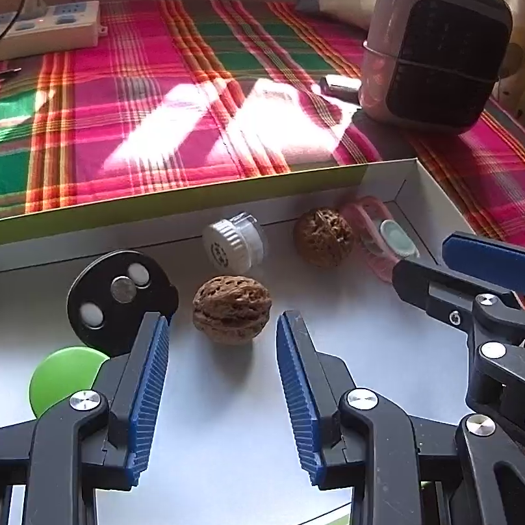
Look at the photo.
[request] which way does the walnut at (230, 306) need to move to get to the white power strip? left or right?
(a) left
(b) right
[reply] a
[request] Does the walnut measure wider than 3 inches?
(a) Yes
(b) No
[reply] b
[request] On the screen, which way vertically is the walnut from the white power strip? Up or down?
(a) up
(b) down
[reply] b
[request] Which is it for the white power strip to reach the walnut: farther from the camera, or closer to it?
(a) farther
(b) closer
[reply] b
